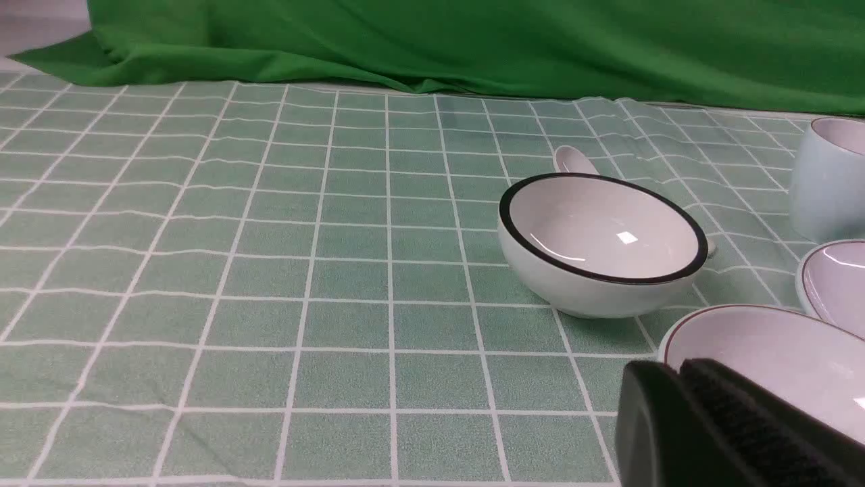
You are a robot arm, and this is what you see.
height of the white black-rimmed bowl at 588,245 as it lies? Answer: Approx. 5.3 cm.
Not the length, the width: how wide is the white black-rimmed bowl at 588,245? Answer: Approx. 11.1 cm.
